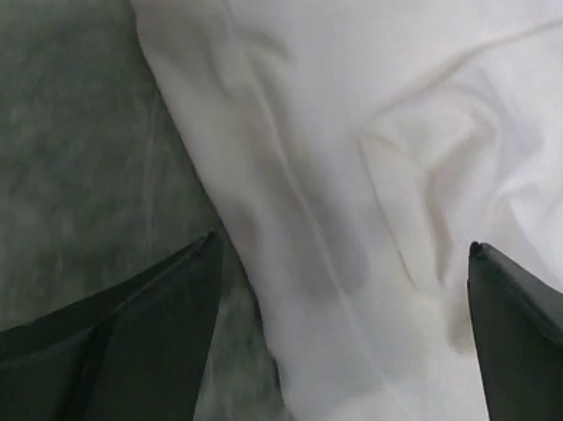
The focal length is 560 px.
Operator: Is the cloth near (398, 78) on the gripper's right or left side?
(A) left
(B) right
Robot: B
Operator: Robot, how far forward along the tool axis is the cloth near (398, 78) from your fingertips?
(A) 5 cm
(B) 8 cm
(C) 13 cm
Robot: B
